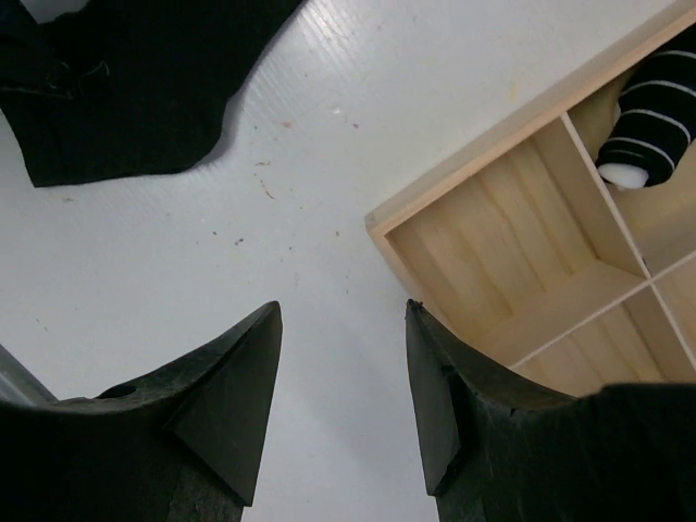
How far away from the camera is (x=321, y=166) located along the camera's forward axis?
263mm

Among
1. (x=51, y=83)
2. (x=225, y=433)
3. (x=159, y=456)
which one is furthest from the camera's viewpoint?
(x=51, y=83)

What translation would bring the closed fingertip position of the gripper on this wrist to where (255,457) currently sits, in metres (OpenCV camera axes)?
(-0.022, 0.035, -0.035)

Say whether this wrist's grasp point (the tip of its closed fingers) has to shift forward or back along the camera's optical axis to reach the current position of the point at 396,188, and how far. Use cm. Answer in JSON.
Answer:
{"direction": "forward", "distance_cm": 11.8}

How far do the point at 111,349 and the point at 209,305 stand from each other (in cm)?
7.9

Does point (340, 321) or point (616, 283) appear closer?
point (616, 283)

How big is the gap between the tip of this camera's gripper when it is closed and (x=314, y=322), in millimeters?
146

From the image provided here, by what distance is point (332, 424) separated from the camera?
31.4 centimetres

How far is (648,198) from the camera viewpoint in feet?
0.880

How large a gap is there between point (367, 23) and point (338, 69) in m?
0.029

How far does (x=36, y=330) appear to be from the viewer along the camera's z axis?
0.948ft

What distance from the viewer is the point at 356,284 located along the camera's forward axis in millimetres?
284

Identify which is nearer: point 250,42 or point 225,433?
point 225,433

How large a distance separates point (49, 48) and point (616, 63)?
0.284m

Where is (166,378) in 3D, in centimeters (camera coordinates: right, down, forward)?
(-3.8, 2.4, 8.4)

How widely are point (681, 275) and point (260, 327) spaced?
293 millimetres

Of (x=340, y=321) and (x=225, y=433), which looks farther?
(x=340, y=321)

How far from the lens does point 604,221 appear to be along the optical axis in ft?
0.780

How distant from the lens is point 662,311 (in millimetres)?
240

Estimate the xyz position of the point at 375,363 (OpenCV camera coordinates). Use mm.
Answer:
(13, 74, 300)

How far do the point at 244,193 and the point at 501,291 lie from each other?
17.9 cm

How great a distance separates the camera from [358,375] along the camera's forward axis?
0.303m

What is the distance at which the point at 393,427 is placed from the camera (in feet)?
1.034

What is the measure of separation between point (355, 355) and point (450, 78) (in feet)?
0.617

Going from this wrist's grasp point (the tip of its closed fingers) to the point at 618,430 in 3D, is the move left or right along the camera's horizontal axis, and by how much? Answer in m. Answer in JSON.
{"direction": "right", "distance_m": 0.026}

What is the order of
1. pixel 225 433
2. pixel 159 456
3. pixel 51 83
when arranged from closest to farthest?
1. pixel 159 456
2. pixel 225 433
3. pixel 51 83

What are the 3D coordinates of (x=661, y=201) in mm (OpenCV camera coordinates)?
(194, -36, 269)
